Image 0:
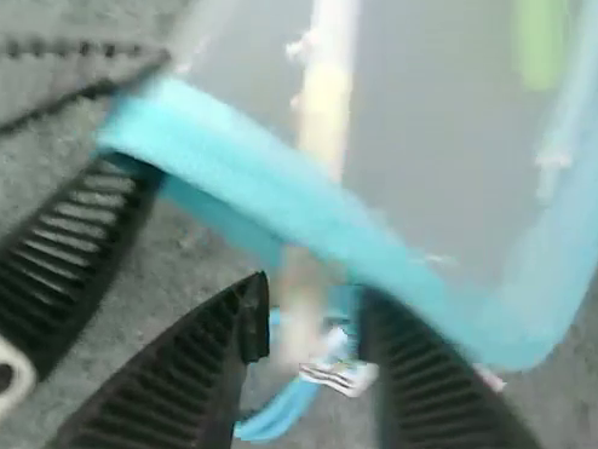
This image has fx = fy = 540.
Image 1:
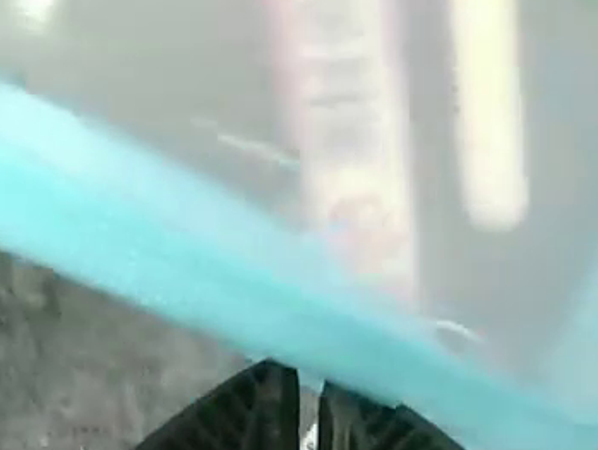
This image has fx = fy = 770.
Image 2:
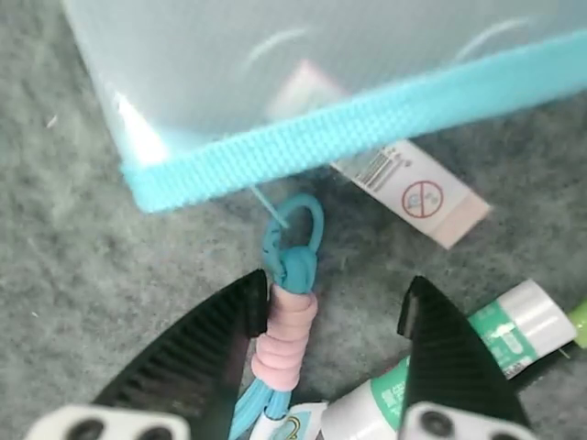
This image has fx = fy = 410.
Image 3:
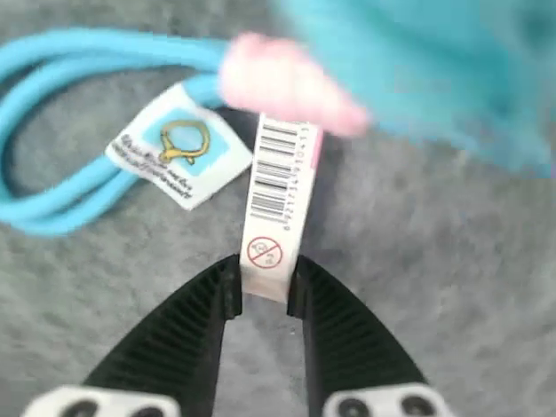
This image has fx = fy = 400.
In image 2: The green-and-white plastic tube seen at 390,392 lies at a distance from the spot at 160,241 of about three inches.
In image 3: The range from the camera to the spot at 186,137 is four inches.
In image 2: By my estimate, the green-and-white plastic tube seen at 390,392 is five inches from the camera.
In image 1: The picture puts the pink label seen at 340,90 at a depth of seven inches.
